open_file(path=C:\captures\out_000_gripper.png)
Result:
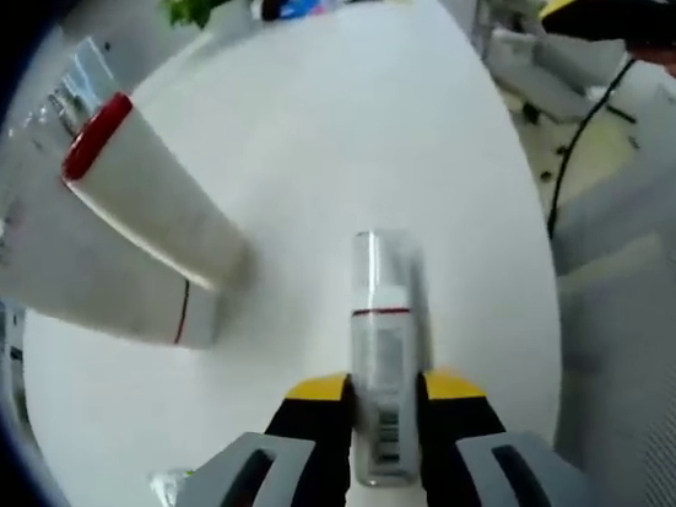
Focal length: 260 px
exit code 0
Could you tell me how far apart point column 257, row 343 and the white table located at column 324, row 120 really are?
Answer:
Roughly 18.9 cm in a straight line.
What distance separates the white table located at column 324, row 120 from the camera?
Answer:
21.5 cm.
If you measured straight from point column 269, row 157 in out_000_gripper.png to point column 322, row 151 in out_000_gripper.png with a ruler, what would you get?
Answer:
My estimate is 4.7 cm.
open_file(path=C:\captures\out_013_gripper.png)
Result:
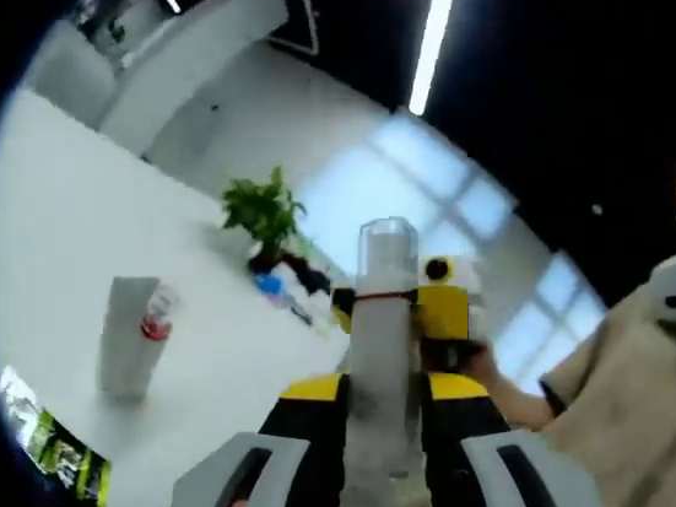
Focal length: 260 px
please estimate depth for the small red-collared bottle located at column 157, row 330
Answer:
The depth is 21.7 cm.
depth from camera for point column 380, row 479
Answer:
It's roughly 7.5 cm from the lens.
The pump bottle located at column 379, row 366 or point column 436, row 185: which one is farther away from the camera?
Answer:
It would be point column 436, row 185.
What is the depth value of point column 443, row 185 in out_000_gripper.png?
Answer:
About 16.2 cm from the camera.
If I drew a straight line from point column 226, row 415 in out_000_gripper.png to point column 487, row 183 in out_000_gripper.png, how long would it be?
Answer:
They're about 23.1 cm apart.
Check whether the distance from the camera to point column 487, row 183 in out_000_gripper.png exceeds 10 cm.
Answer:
Yep
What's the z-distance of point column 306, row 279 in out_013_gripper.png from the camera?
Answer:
Roughly 138.4 cm.
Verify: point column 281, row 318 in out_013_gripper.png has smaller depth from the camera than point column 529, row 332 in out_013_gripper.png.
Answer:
Yep
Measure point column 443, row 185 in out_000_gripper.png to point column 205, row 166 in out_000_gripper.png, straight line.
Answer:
Close to 21.7 cm.
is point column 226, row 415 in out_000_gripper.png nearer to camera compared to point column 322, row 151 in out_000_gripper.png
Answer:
Yep
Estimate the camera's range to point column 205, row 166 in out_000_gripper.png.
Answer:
It's 22.5 cm away.
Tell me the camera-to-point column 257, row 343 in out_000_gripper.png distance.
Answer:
Somewhere near 14.2 cm.
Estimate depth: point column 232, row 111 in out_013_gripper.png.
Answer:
Approximately 251.2 cm.
